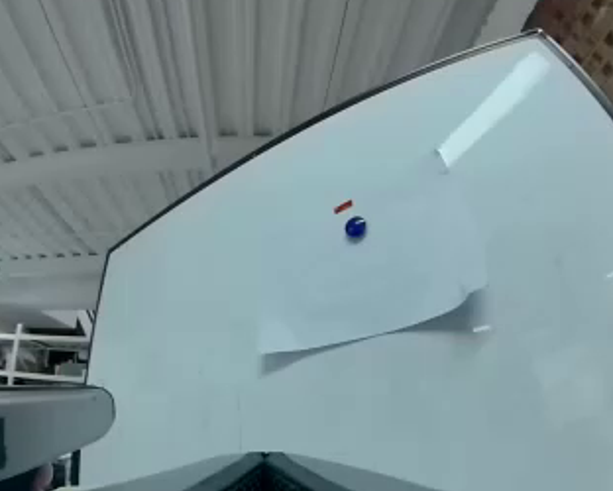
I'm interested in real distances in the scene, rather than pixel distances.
Operator: What's the as-the-crow-flies distance from the spot at <173, 476> to the spot at <372, 484>?
Robot: 2.4 inches.
Operator: In terms of distance from the camera, does the spot at <470, 490> exceed the spot at <333, 468>? (yes/no)
Robot: Yes.
Operator: The spot at <285, 488> — depth?
Robot: 2.8 inches.
Operator: Length of the straight line joining the spot at <162, 490> and the spot at <285, 488>?
Robot: 1.5 inches.
Operator: Estimate the camera's range to the spot at <173, 476>.
Robot: 2.6 inches.
Operator: Determine the distance from the spot at <470, 490> to the spot at <333, 468>.
Robot: 11.4 inches.
Operator: depth of the spot at <372, 484>
Robot: 2.6 inches.
Operator: How far into the scene is the spot at <162, 490>, counting from the camera?
Robot: 2.2 inches.
